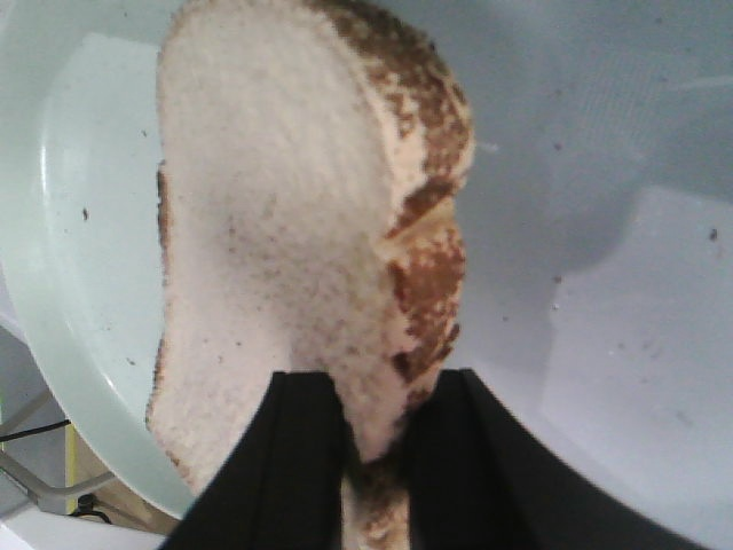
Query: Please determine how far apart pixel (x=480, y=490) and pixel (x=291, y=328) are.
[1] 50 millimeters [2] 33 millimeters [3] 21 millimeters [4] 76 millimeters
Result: [1] 50 millimeters
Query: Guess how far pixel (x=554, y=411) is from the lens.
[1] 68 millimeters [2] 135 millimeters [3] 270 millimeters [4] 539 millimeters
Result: [2] 135 millimeters
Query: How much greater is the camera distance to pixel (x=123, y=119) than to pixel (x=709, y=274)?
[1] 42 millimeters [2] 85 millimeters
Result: [2] 85 millimeters
